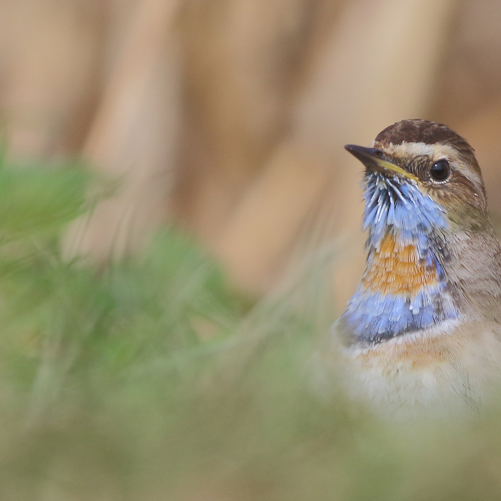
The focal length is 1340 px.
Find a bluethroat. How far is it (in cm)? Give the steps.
Pixel: (429, 282)
Opposite edges: (417, 119), (439, 414)
Size in the image = sqrt((439 - 417)^2 + (414 - 119)^2) = 296 px
Actual size ≈ 6.5 cm
Depth = focal length * actual size / size in the image = 1340 * 6.5 / 296 = 29.4 cm
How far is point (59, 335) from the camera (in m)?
0.244
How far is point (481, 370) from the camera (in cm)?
26.6
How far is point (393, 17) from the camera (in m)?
0.417
